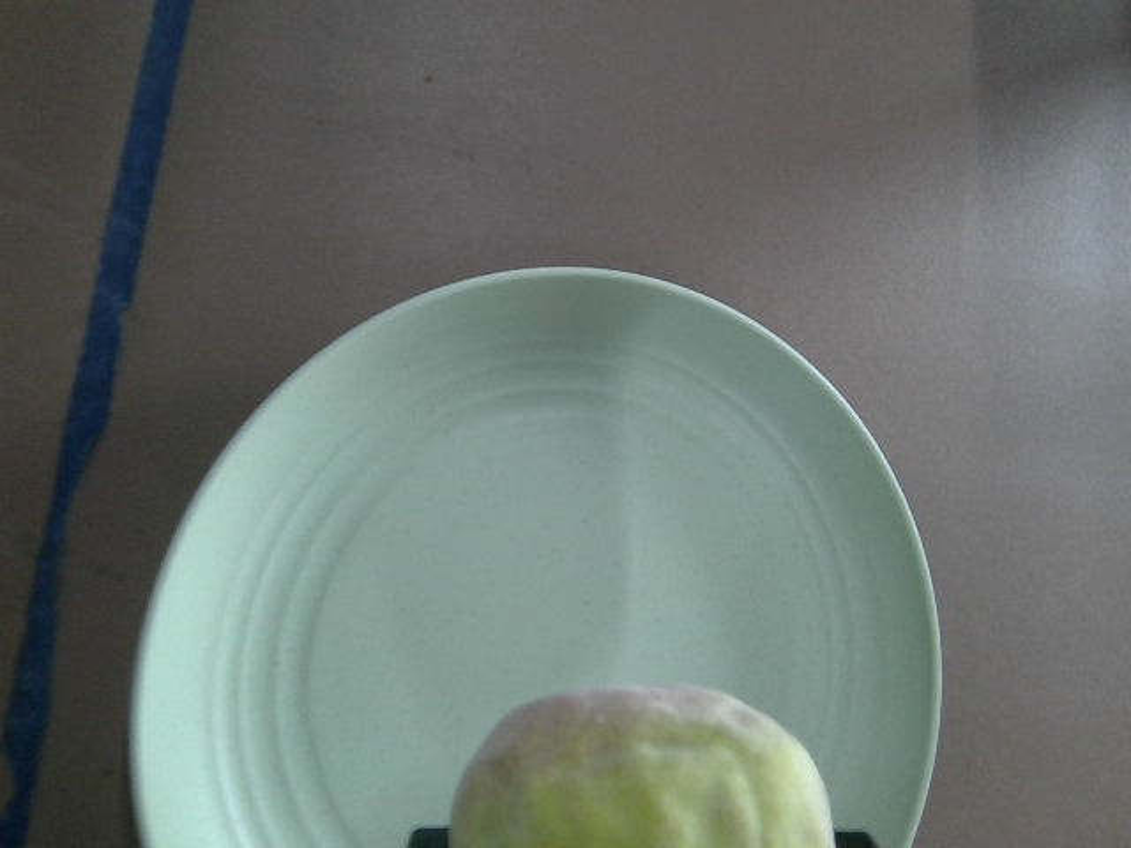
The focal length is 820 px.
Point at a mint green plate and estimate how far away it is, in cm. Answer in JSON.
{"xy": [531, 514], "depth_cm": 24.7}
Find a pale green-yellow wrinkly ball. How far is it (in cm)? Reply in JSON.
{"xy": [637, 771], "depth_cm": 16.6}
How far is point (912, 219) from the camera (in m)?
0.315
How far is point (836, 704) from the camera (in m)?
0.262
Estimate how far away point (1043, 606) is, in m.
0.313
